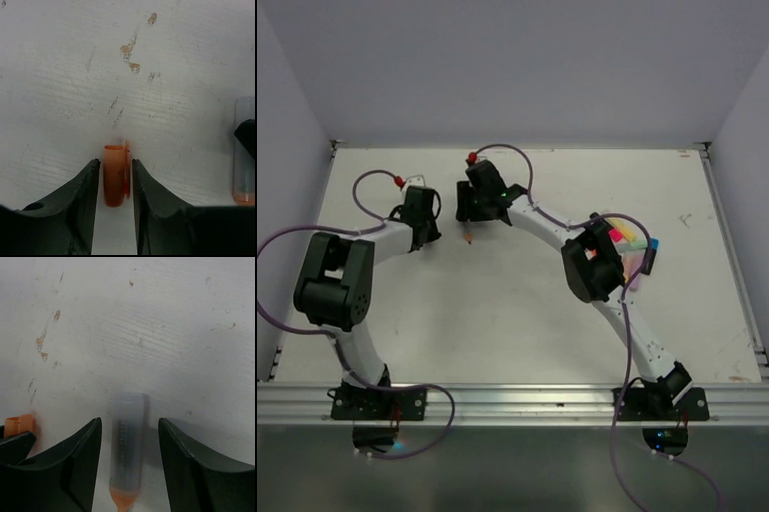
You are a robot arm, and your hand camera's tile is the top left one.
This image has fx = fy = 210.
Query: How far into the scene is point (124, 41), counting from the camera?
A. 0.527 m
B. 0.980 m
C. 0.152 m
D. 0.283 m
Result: C
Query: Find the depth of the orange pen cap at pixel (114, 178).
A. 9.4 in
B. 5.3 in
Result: B
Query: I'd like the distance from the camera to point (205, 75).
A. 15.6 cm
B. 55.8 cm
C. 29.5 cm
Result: A
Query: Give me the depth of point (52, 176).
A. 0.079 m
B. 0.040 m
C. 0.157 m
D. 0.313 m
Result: C
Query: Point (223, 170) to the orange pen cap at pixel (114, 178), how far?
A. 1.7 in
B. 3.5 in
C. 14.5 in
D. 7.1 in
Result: B
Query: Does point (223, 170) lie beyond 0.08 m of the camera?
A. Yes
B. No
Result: A
